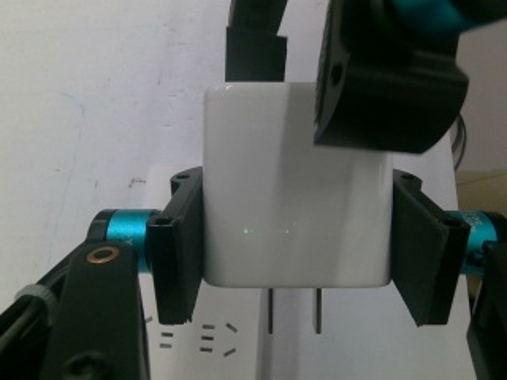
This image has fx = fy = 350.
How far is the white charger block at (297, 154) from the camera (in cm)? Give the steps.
Physical size: about 5.1 cm
Edges: (297, 84), (297, 285)
Size in pixels = 285 - 84 = 201 px
Depth = focal length * physical size / size in pixels = 350 * 5.1 / 201 = 8.9 cm
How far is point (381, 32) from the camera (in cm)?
6.9
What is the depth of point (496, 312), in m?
0.067
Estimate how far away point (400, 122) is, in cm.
7.4
